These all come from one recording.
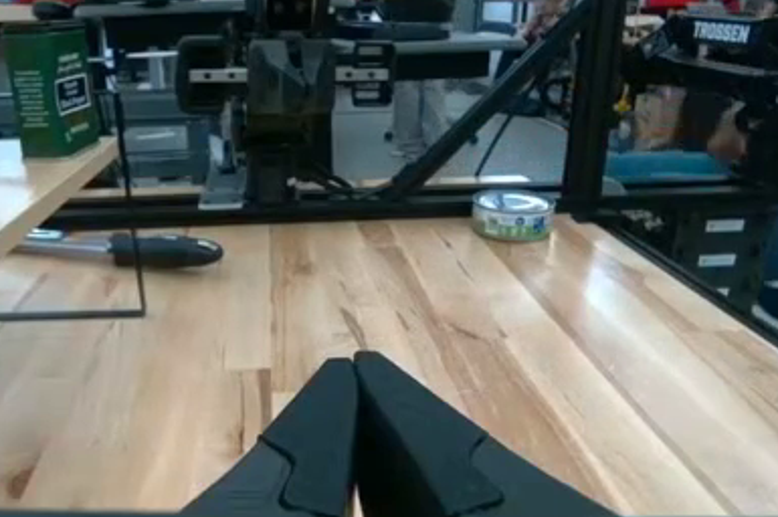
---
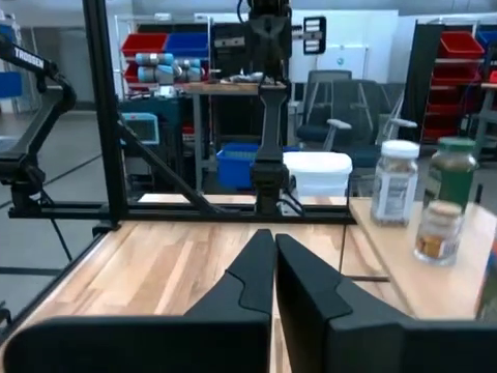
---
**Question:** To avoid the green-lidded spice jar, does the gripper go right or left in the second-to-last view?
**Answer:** Right.

